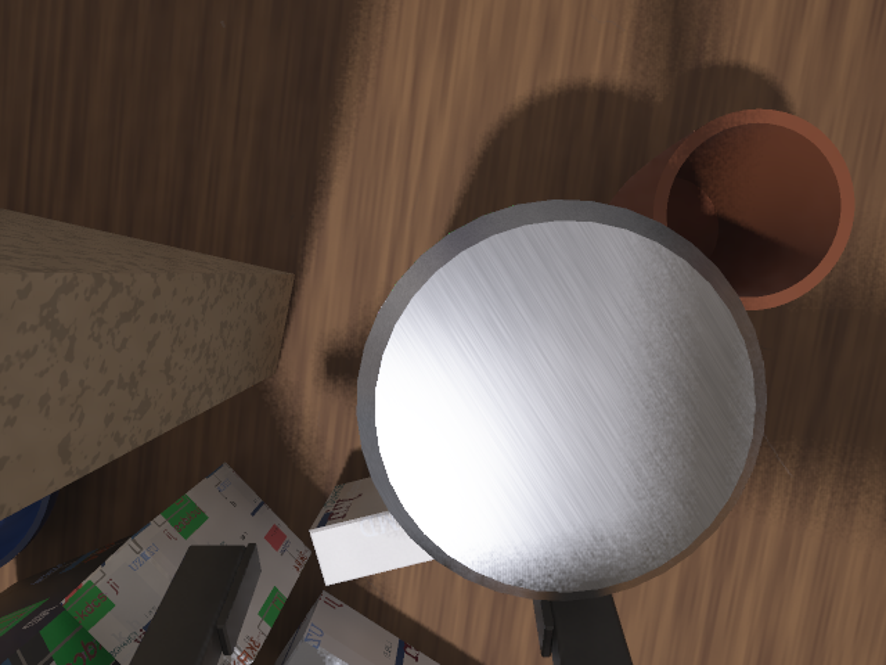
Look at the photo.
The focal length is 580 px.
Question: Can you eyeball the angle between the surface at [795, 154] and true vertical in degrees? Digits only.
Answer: 0

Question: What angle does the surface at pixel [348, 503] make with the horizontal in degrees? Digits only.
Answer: 90

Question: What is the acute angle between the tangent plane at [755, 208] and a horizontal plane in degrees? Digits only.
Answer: 87

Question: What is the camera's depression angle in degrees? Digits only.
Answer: 84

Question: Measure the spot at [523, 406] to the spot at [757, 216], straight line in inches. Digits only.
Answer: 5

